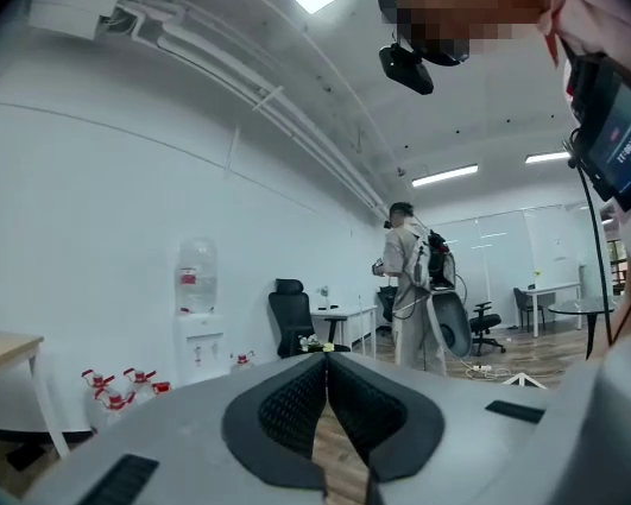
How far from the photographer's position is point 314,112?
2.345 m

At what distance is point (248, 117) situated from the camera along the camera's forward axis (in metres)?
1.864

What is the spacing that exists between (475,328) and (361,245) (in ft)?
8.618

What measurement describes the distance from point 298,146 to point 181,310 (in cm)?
264.2

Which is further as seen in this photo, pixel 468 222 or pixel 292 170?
pixel 468 222

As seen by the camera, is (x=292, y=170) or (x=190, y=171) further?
(x=292, y=170)

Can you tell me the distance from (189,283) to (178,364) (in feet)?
1.789

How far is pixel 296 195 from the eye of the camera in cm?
234.6

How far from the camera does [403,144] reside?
3.148m

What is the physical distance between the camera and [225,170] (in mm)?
1546

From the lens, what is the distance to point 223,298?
53.03 inches

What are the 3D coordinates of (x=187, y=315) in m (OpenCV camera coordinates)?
(-0.800, 0.377, 0.943)

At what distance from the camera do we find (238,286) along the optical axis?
147.4cm

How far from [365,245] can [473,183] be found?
3.039 m

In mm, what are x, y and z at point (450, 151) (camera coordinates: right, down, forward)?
(2639, -2063, 2787)

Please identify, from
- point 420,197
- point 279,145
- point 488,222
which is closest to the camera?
point 279,145

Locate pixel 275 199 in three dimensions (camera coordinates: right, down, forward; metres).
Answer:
(-0.466, -0.619, 2.020)

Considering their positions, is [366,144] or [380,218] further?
[380,218]

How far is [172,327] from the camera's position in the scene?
3.251 feet

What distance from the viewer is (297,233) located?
7.289 ft

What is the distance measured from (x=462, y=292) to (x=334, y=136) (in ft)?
12.970

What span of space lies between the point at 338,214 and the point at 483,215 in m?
3.258

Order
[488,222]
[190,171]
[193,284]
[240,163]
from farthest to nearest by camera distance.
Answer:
[488,222]
[240,163]
[190,171]
[193,284]
